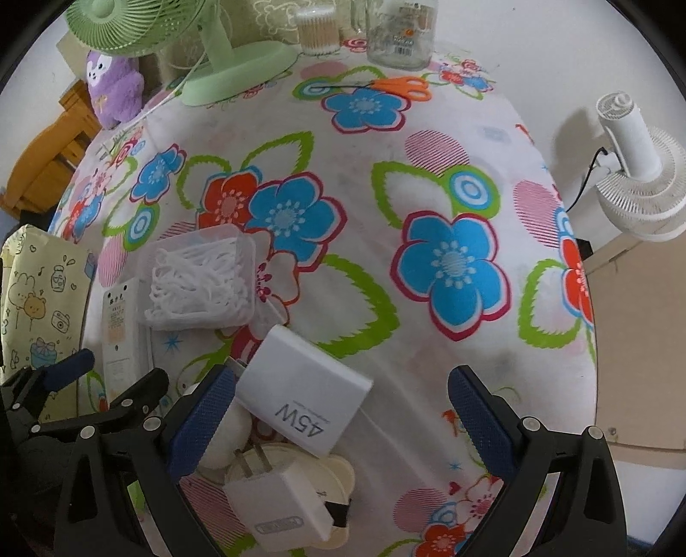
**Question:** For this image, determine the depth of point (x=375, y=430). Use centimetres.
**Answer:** Approx. 13.1cm.

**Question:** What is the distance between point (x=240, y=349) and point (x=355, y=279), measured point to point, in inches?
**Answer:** Approx. 3.2in.

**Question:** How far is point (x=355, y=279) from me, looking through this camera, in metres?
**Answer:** Approx. 0.156m.

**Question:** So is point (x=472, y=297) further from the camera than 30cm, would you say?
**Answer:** No.

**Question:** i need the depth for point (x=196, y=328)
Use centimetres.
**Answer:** Approx. 15.6cm.

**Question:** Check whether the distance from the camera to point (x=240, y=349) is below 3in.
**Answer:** No.

